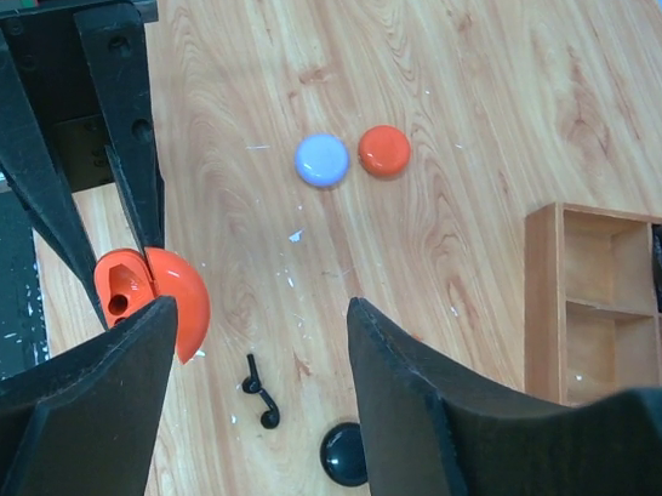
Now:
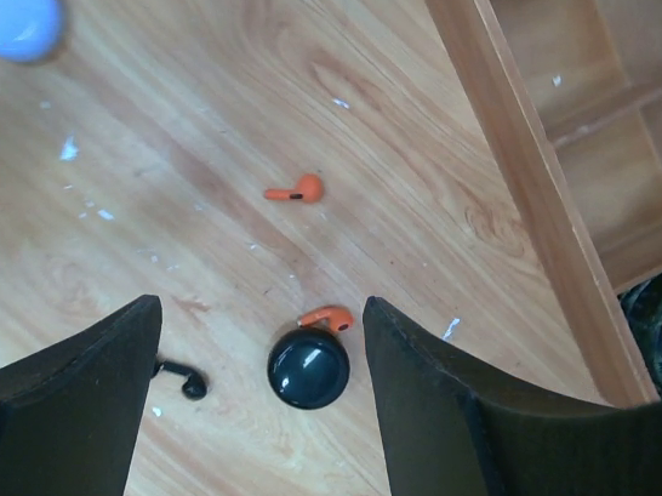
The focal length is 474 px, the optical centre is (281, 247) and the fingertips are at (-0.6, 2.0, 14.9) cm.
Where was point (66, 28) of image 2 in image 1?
[337, 182]
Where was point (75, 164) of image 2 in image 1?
[294, 245]
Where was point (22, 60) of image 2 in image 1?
[308, 181]
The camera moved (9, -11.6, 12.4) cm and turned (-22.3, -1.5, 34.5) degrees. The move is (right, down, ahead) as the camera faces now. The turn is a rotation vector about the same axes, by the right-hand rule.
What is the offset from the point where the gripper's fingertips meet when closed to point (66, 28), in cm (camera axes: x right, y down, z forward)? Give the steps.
Same point in image 1: (337, 182)
Lens distortion: small
Without the rotation = (337, 182) rotated by (22.3, 1.5, -34.5) degrees = (244, -45)
Parallax in x = 244 - 66 = 178 px
Pixels from centre = 244 - 281 = -37 px
Depth = (focal length * move right - pixels from centre * move ahead) / parallax = (474 * 9 - (-37) * 12.4) / 178 = (4266 - (-458.8)) / 178 = 4724.8 / 178 = 26.5 cm
Right of the camera: about -12.3 cm
Down from the camera: about -12.5 cm
Offset = (right, down, depth) - fingertips = (-12.3, -12.5, 26.5) - (-0.6, 2.0, 14.9) = (-11.7, -14.5, 11.6) cm
Would the fingertips close on that exact spot? no
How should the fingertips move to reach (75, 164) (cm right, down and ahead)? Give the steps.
Same point in image 1: (294, 245)
Lens distortion: small
Without the rotation = (294, 245) rotated by (22.3, 1.5, -34.5) degrees = (246, 50)
Parallax in x = 246 - 75 = 171 px
Pixels from centre = 246 - 281 = -35 px
Depth = (focal length * move right - pixels from centre * move ahead) / parallax = (474 * 9 - (-35) * 12.4) / 171 = (4266 - (-434)) / 171 = 4700 / 171 = 27.5 cm
Right of the camera = (x - centre x) * depth / focal length = (75 - 281) * 27.5 / 474 = -12.0 cm
Down from the camera = (y - centre y) * depth / focal length = (164 - 247) * 27.5 / 474 = -4.8 cm
Offset = (right, down, depth) - fingertips = (-12.0, -4.8, 27.5) - (-0.6, 2.0, 14.9) = (-11.4, -6.8, 12.6) cm
Would the fingertips close on that exact spot? no
